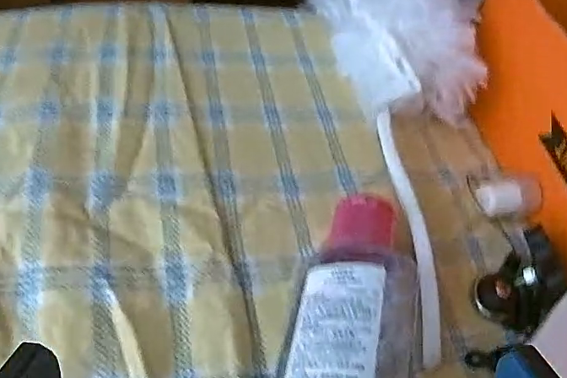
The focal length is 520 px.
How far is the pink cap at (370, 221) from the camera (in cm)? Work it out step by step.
Real size ≈ 2.5 cm
Edge pixels: (332, 221), (396, 221)
Size in the image = 396 - 332 = 64 px
Distance = focal length · real size / size in the image = 520 · 2.5 / 64 = 20.3 cm
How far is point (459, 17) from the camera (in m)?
0.256
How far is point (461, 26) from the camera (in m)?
0.255
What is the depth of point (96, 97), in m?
0.247
